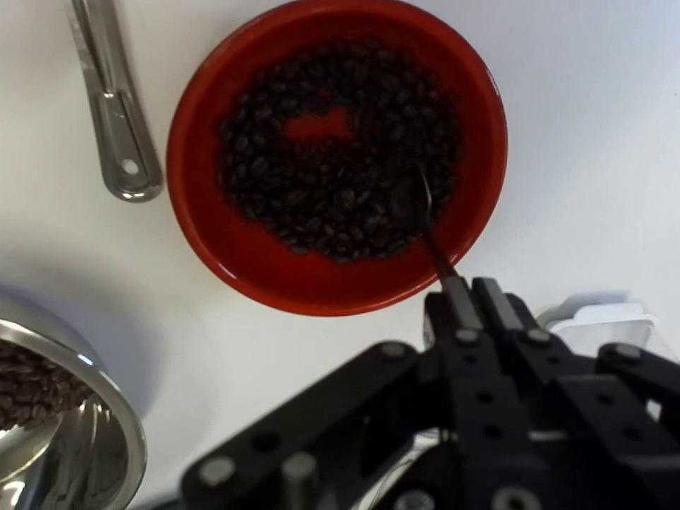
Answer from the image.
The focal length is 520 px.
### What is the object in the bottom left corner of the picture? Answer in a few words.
A shiny metal bowl

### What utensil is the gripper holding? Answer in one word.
Spoon

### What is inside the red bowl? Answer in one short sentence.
Dark beans are in the red bowl, with a spoon dipped into them.

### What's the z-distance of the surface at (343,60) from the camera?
Approx. 261 mm

